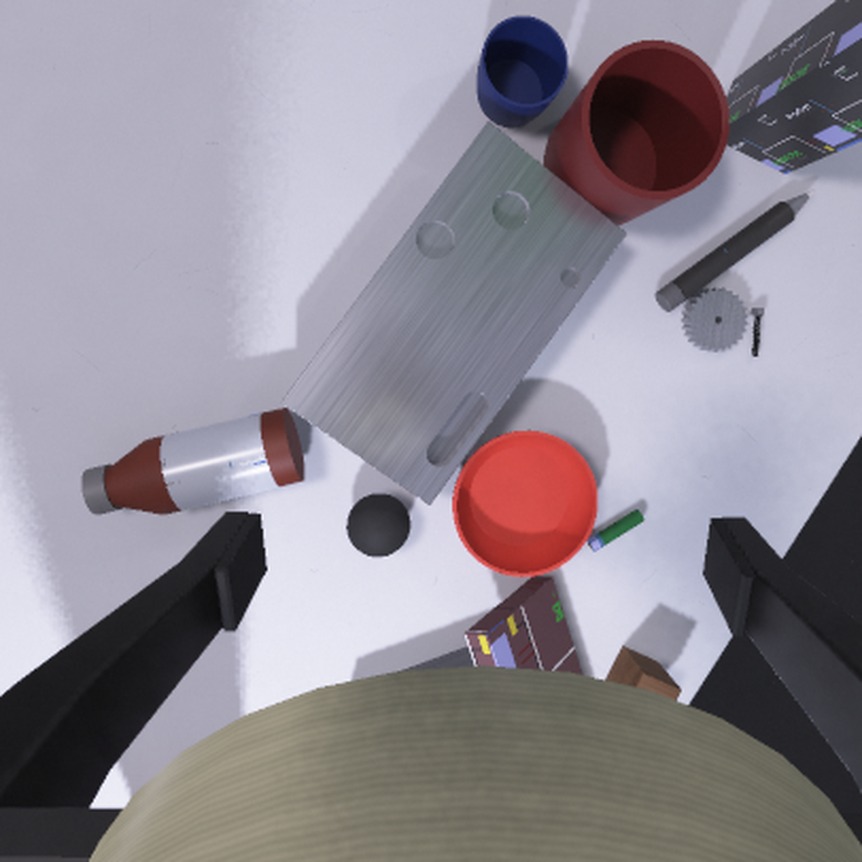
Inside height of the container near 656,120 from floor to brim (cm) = 10
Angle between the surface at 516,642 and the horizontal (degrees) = 43
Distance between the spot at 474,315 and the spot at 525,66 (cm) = 18
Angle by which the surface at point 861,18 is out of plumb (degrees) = 0
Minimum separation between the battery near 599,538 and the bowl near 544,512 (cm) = 2
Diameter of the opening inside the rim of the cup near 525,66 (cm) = 5
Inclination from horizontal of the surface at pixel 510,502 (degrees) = 0
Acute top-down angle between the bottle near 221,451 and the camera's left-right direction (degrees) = 13
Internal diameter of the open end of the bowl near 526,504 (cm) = 10
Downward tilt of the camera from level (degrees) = 82
